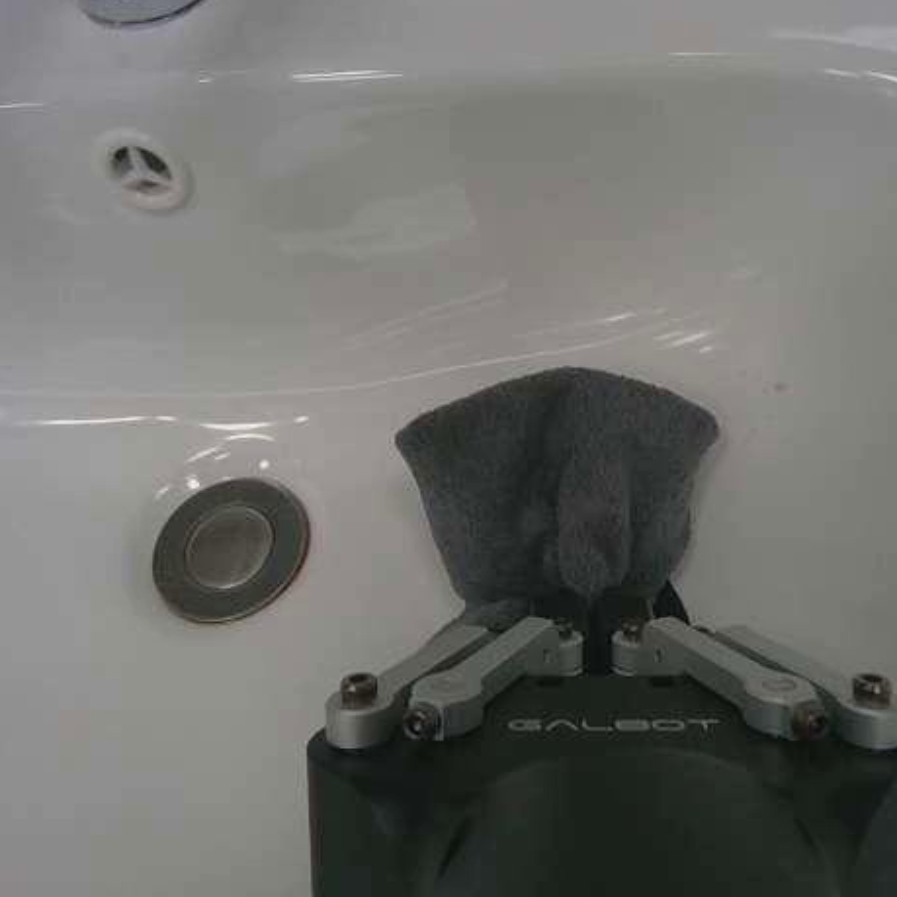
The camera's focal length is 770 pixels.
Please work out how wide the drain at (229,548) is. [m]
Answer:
About 0.06 m
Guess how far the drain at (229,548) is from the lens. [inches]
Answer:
About 11 in
